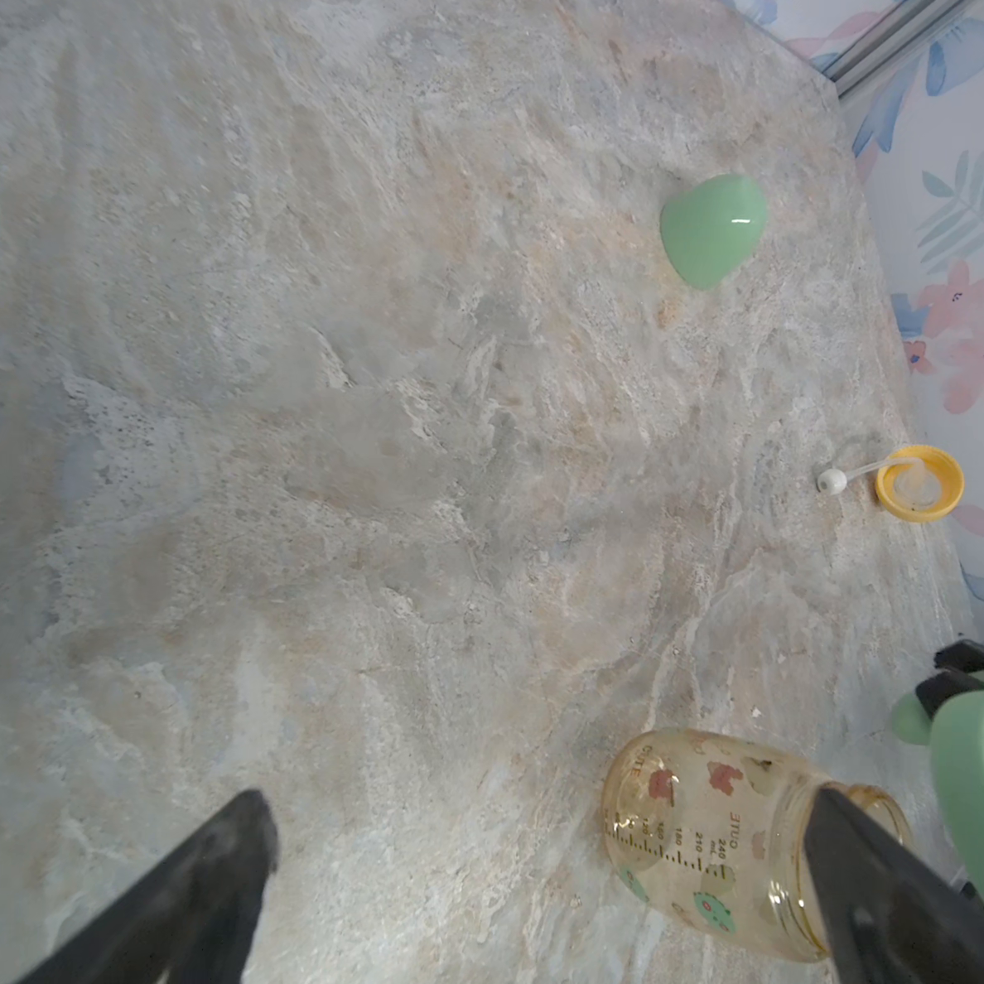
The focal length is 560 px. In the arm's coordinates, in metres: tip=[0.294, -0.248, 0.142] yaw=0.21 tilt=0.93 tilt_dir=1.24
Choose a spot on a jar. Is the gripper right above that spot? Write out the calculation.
Jar: at (706, 809)
Spot straight below the gripper: (334, 738)
Offset right in the image ≈ 0.115 m
Offset up in the image ≈ -0.023 m
Image right, in the arm's axes = (cos(yaw), sin(yaw)) = (cos(0.21), sin(0.21)) = (0.978, 0.208)
Image up, in the arm's axes = (-sin(yaw), cos(yaw)) = (-0.208, 0.978)
Move = offset right × image right + offset up × image up = 0.115 × (0.978, 0.208) + (-0.023) × (-0.208, 0.978) = (0.117, 0.001) m
Target = tip + move = (0.294, -0.248) + (0.117, 0.001) = (0.411, -0.247) m
Distance to move = √(0.117² + 0.001²) = 0.117 m
Lined up (within 0.02 m)? 0.117 ≥ 0.02, so no
